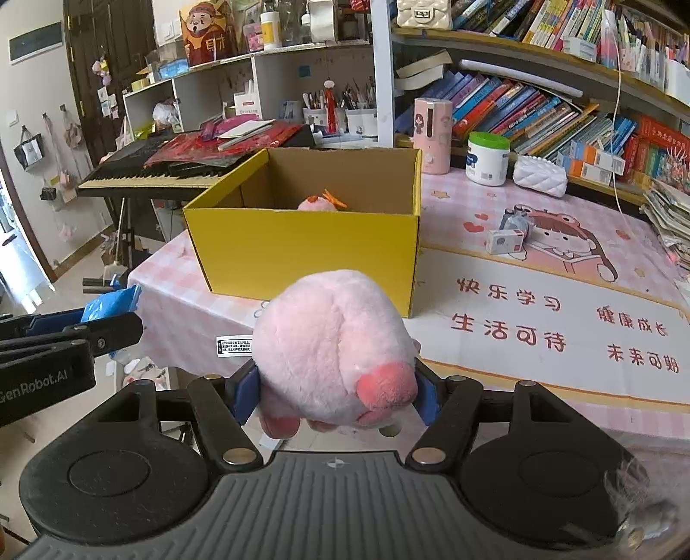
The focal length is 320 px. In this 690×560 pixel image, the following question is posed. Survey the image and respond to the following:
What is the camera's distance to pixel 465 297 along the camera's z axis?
34.6 centimetres

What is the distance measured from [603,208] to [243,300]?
0.764 metres

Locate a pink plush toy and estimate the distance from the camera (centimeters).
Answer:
[334,349], 10.9 centimeters

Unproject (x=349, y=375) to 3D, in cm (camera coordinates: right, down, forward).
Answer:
(0.5, 3.0, 10.5)

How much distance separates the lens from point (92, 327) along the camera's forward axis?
4.59 inches

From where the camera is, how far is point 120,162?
0.949 metres

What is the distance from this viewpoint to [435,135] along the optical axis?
0.585m

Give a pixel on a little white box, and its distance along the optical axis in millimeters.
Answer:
(505, 242), 396 millimeters

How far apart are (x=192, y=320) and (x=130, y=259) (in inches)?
44.99

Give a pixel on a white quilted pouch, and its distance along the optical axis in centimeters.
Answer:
(540, 175), 53.8 centimeters

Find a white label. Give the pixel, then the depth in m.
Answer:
(234, 347), 0.137 m

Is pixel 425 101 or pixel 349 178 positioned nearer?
pixel 349 178

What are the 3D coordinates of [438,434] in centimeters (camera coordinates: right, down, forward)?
(2.3, 3.3, 6.4)

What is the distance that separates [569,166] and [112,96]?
2.258 metres

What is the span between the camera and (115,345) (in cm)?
13.0

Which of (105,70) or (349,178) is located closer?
(349,178)

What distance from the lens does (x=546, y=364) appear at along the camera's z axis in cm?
26.2

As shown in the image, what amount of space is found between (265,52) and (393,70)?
402 millimetres

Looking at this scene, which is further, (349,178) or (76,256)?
(76,256)

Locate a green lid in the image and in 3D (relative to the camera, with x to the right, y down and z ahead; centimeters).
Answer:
(489, 140), at (31.1, -29.1, 54.1)

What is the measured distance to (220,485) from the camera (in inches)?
1.83

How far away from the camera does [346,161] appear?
443 mm
